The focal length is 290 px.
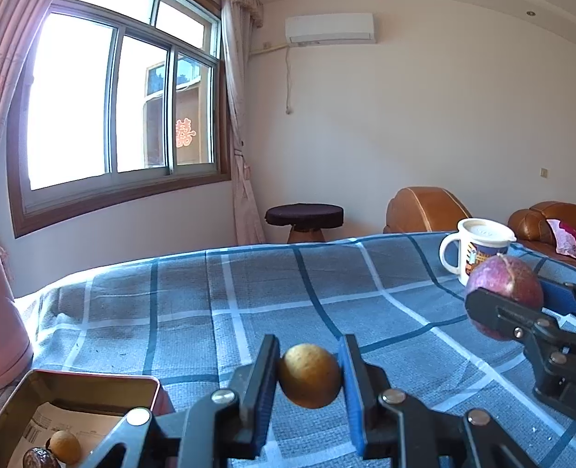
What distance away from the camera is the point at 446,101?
79.68 inches

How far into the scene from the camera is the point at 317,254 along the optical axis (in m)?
0.413

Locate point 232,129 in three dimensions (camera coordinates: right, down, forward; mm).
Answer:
(-477, -894, 2262)

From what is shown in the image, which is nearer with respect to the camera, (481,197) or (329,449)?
(329,449)

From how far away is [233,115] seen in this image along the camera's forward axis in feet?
7.228

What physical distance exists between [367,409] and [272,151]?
260.3 cm

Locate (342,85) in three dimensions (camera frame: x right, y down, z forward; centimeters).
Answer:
(45.7, -133.4, 224.5)

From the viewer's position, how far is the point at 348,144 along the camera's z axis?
2.358 m

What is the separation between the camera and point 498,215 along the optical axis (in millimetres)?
2112

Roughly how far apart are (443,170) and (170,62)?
231.0 centimetres

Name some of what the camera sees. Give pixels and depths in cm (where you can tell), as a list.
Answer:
- dark wrinkled fruit [40,463]
- blue plaid cloth [270,297]: 35.5 cm
- small round tan fruit [310,375]: 9.3 cm
- wall air conditioner [330,29]: 203.0 cm
- open metal tin [85,388]: 15.6 cm

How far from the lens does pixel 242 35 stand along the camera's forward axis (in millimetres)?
2043

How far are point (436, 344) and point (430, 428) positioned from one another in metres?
0.243

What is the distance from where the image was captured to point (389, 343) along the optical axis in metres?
0.265

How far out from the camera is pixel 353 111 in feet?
7.480

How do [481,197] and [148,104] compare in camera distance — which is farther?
[481,197]

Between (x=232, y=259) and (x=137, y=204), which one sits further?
(x=137, y=204)

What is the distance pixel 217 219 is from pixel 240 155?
1.956 feet
